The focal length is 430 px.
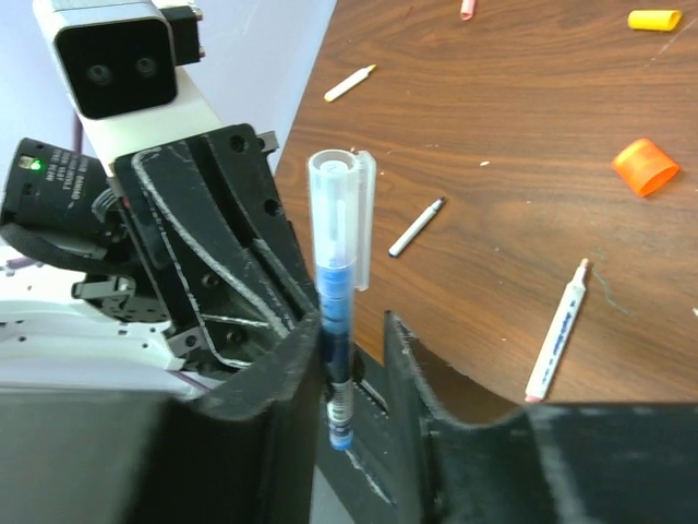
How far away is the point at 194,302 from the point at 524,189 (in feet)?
0.96

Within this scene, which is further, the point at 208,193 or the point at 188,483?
the point at 208,193

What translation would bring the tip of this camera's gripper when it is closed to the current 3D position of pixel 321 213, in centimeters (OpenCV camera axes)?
(-0.7, -3.1, -5.0)

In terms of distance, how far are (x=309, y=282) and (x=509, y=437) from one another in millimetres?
138

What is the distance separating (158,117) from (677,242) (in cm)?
30.9

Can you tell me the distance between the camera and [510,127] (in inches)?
15.40

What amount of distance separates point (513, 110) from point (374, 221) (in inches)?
7.72

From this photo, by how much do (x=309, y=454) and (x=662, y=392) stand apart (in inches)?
10.14

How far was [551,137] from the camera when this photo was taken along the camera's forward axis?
0.36 m

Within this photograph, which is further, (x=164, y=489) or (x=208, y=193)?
(x=208, y=193)

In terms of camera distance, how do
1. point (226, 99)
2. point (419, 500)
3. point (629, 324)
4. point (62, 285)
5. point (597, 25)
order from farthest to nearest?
point (226, 99) > point (597, 25) > point (62, 285) > point (629, 324) > point (419, 500)

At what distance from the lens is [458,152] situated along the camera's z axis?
435 millimetres

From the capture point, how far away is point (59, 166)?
23.6 centimetres

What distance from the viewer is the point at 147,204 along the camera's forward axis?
179mm

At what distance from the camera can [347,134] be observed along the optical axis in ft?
2.01

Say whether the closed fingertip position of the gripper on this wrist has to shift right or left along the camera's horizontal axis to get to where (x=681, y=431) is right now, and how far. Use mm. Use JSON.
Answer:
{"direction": "right", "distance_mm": 27}

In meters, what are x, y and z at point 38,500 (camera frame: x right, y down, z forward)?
(-0.022, 0.016, 0.030)

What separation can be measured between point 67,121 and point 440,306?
0.60m

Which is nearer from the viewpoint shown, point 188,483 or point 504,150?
point 188,483

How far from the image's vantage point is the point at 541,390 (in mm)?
313

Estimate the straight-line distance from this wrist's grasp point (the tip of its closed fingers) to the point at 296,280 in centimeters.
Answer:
3.4

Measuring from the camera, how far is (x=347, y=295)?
0.12m

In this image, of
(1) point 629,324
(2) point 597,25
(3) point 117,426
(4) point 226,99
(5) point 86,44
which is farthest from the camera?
(4) point 226,99

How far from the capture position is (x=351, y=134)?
0.60 meters

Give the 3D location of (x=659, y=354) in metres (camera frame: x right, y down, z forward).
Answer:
(0.189, 0.053, 0.265)

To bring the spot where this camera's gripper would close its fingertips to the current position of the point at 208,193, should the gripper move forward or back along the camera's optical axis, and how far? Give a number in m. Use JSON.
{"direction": "forward", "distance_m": 0.028}

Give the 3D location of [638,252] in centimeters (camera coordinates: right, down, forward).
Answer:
(19.0, -1.1, 28.7)
